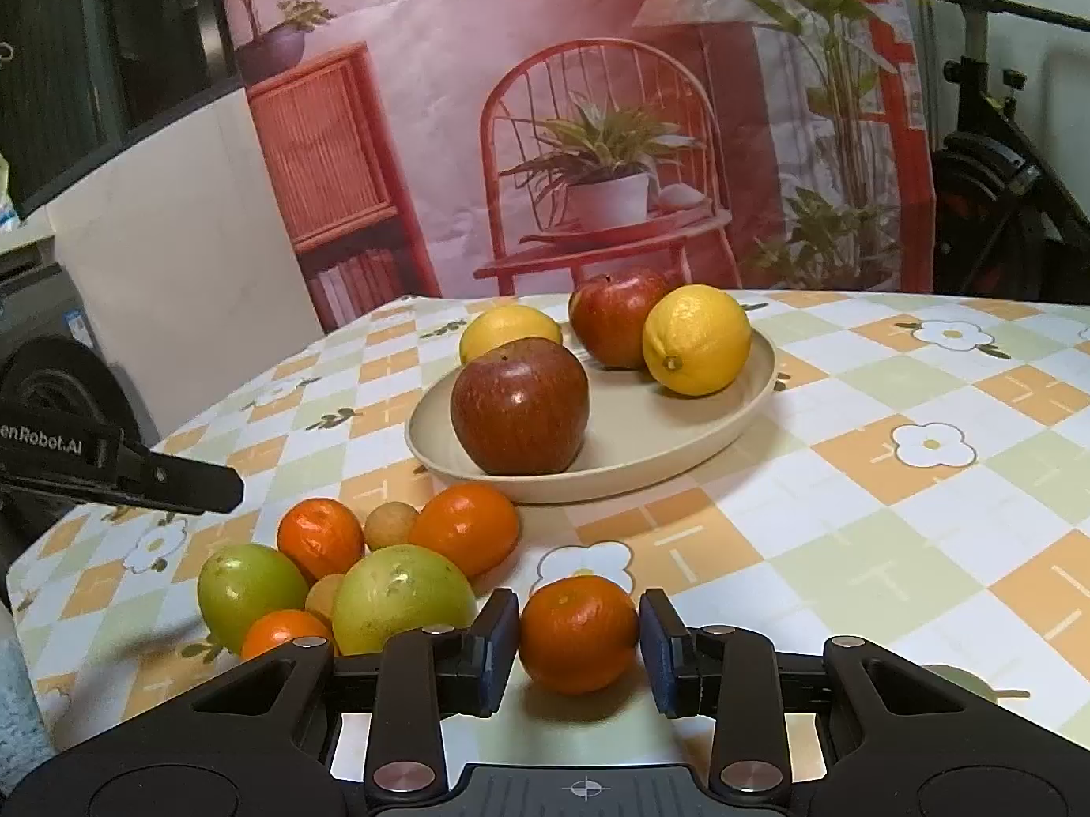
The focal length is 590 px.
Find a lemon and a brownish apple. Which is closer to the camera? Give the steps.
Lemon: at (695, 339), depth ≈ 27.2 cm
Brownish apple: at (520, 400), depth ≈ 23.6 cm
Compare the depths: 23.6 < 27.2
Closer to the camera: brownish apple
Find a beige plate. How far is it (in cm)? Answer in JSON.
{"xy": [647, 435], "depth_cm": 28.4}
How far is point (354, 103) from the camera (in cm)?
73.8
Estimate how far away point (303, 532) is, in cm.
22.7
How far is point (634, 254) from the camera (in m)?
0.965
